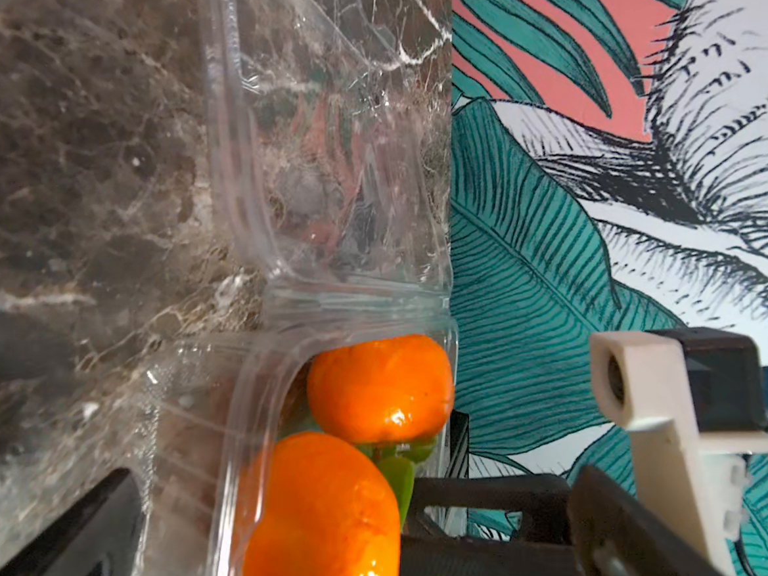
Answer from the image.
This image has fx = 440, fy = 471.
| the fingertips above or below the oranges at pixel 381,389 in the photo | below |
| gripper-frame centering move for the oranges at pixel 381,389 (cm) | 1.2 right / 4.5 down |
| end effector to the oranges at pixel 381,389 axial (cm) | 7.4 |
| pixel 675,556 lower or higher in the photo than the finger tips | lower |
